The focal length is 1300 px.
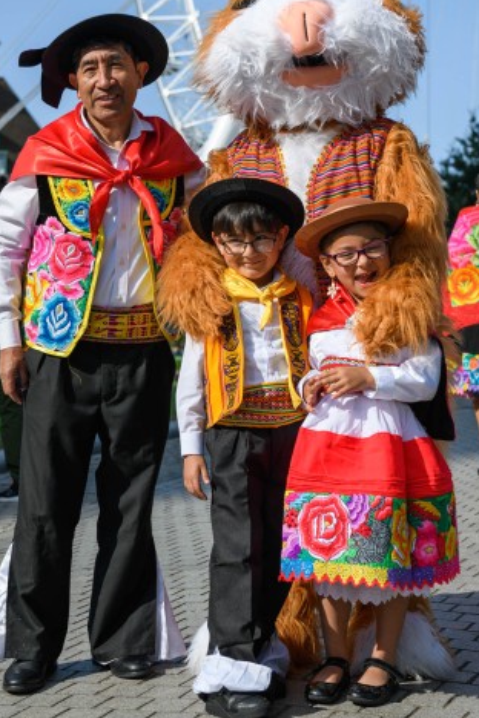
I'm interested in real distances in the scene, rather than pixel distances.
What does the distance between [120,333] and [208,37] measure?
0.99 m

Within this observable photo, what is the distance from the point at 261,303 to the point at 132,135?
2.52 ft

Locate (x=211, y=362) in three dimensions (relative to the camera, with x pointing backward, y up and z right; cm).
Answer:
(-373, -1, -8)

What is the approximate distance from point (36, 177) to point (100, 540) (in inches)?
45.0

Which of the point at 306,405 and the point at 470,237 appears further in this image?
the point at 470,237

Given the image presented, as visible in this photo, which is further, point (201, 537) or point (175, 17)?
point (175, 17)

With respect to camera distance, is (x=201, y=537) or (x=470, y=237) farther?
(x=470, y=237)

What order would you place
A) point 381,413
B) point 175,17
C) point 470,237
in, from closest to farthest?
point 381,413
point 470,237
point 175,17

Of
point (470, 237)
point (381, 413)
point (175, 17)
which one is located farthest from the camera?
point (175, 17)

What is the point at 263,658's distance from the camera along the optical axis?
3696mm

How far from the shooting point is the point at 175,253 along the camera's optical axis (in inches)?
152

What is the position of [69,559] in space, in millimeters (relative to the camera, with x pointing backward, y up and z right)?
(-4019, -617, -522)

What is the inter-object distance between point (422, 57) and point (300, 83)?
422 millimetres

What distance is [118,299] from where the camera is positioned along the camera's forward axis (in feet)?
12.9

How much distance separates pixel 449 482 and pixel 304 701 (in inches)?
29.2

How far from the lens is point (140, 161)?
398cm

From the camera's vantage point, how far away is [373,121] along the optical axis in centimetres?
399

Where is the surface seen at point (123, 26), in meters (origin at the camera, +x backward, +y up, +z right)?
(-4.01, 1.02, -0.36)

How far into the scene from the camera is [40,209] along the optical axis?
157 inches

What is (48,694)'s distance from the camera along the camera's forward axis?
12.6 ft

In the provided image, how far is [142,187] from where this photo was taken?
13.0ft

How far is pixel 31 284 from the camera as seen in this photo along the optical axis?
3.98 m

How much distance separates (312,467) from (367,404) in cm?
23
